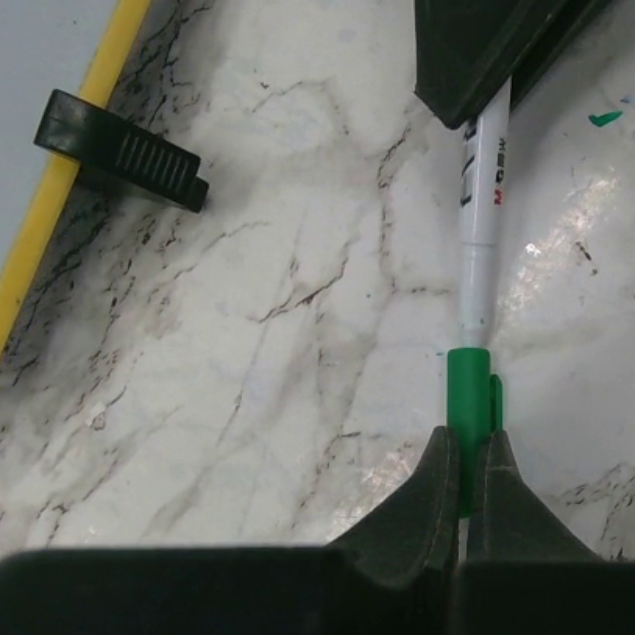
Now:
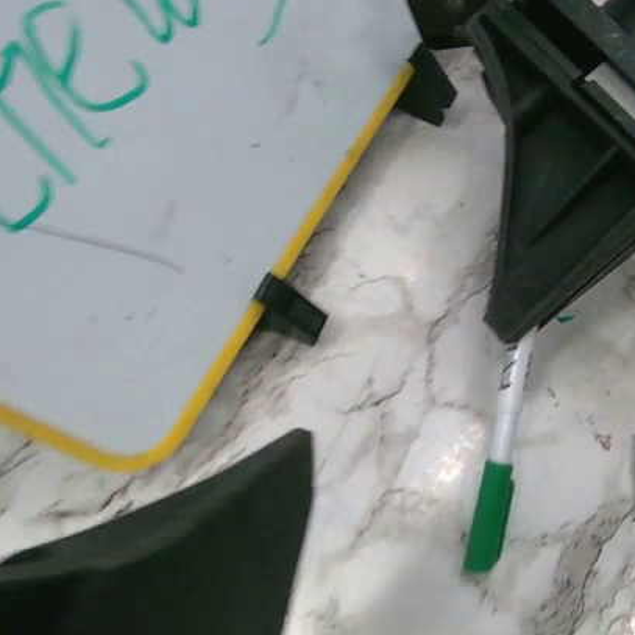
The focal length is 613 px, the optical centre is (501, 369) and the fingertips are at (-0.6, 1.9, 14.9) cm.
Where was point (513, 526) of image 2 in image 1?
[525, 469]
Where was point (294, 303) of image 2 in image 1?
[121, 146]
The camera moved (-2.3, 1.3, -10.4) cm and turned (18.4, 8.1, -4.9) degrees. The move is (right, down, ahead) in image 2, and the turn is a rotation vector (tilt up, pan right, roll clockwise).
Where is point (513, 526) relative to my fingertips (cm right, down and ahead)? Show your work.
In image 1: (525, 469)
Lens distortion: small
Corrected for the turn = (525, 469) rotated by (-18.4, -8.1, 4.9) degrees = (416, 690)
Shift in y = 690 − 526 = 164 px
Pixels from centre = 690 − 369 = 321 px
Depth = (focal length × move down − pixels from centre × move ahead) / shift = (613 × 1.3 − 321 × (-10.4)) / 164 = (796.9 − (-3338.4)) / 164 = 4135.3 / 164 = 25.2 cm
Right of the camera = (x − centre x) × depth / focal length = (513 − 501) × 25.2 / 613 = 0.5 cm
Down from the camera = (y − centre y) × depth / focal length = (526 − 369) × 25.2 / 613 = 6.5 cm
Offset = (right, down, depth) − fingertips = (0.5, 6.5, 25.2) − (-0.6, 1.9, 14.9) = (1.1, 4.6, 10.3) cm
Would the fingertips close on that exact spot? no
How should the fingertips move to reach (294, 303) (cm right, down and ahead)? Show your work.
In image 1: (121, 146)
Lens distortion: small
Corrected for the turn = (121, 146) rotated by (-18.4, -8.1, 4.9) degrees = (37, 305)
Shift in x = 37 − 294 = -257 px
Pixels from centre = 37 − 501 = -464 px
Depth = (focal length × move right − pixels from centre × move ahead) / shift = (613 × (-2.3) − (-464) × (-10.4)) / (-257) = (-1409.9 − 4825.6) / (-257) = -6235.5 / (-257) = 24.3 cm
Right of the camera = (x − centre x) × depth / focal length = (294 − 501) × 24.3 / 613 = -8.2 cm
Down from the camera = (y − centre y) × depth / focal length = (303 − 369) × 24.3 / 613 = -2.6 cm
Offset = (right, down, depth) − fingertips = (-8.2, -2.6, 24.3) − (-0.6, 1.9, 14.9) = (-7.6, -4.5, 9.4) cm
Would the fingertips close on that exact spot? no
